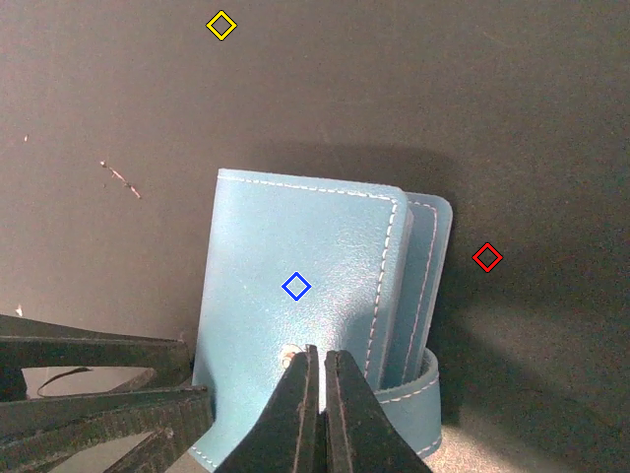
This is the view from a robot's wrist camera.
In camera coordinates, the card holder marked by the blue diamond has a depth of 11.3 centimeters.
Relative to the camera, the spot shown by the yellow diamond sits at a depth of 16.2 centimeters.
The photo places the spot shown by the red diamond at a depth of 10.5 centimeters.
